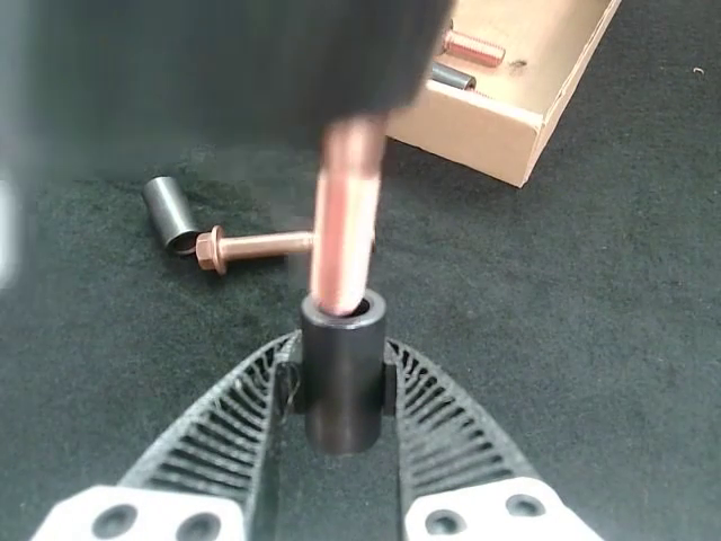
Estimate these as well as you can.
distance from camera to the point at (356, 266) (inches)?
4.1 inches
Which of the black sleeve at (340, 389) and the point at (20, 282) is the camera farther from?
the point at (20, 282)
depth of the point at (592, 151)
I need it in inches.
9.5 inches
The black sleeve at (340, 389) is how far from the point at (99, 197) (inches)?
7.6 inches
